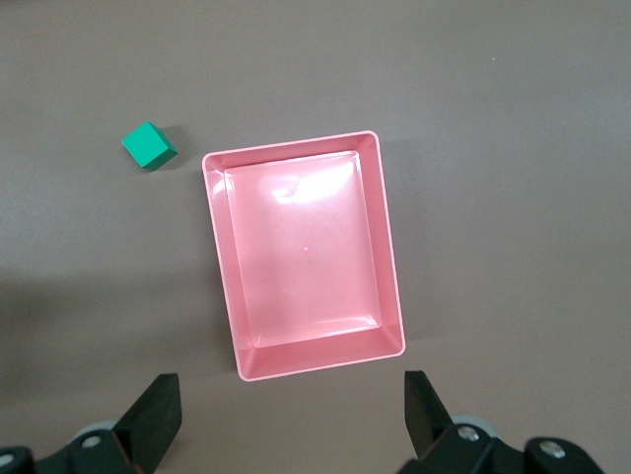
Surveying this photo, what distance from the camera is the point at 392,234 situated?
634 millimetres

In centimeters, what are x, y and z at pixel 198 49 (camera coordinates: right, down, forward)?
(-18.5, -29.3, 59.0)

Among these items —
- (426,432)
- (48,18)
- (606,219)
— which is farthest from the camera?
(606,219)

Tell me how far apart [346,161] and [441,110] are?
177 millimetres

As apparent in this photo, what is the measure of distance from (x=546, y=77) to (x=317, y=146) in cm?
41.0

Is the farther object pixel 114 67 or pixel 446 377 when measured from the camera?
pixel 446 377

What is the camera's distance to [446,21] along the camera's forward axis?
61.0 cm

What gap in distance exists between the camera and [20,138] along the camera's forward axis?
0.584 meters

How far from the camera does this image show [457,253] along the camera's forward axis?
64.4 centimetres

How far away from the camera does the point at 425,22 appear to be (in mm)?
608

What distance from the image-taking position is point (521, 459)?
99 mm

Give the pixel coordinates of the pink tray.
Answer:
(385,246)

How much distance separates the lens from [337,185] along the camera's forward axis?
62.1cm

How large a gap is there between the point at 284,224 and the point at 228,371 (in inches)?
10.37

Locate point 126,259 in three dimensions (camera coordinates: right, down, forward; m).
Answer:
(-0.307, 0.033, 0.610)

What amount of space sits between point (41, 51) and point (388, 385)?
0.768 metres

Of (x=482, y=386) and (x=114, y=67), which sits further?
(x=482, y=386)

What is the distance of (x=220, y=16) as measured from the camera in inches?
23.13
